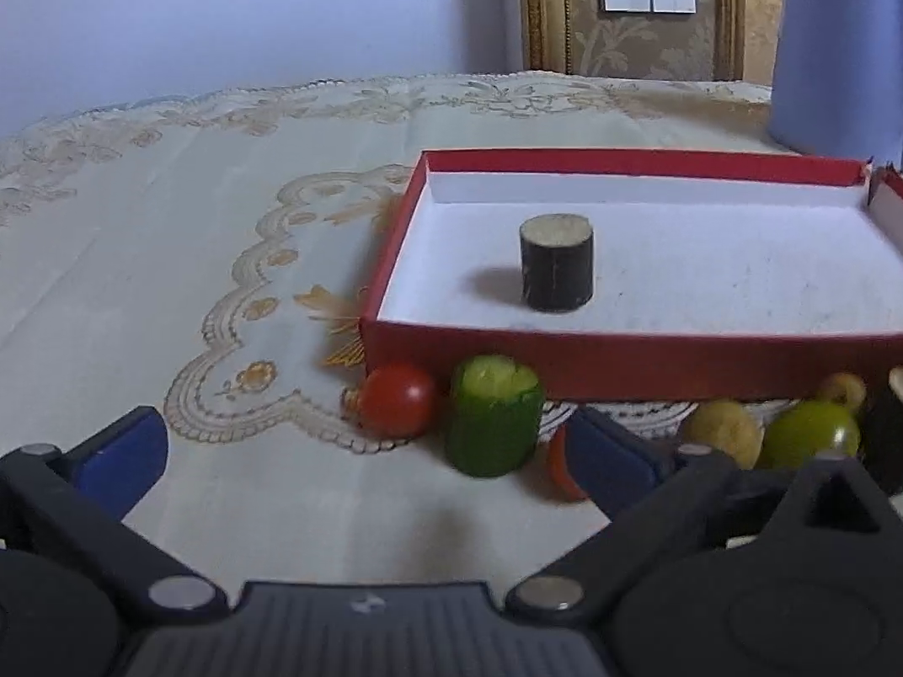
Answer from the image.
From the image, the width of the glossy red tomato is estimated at 1.1 in.
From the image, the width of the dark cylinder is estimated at 1.3 in.
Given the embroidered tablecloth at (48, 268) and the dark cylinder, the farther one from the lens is the embroidered tablecloth.
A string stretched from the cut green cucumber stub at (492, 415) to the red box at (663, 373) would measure 2.8 in.
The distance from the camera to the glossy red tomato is 8.3 in.
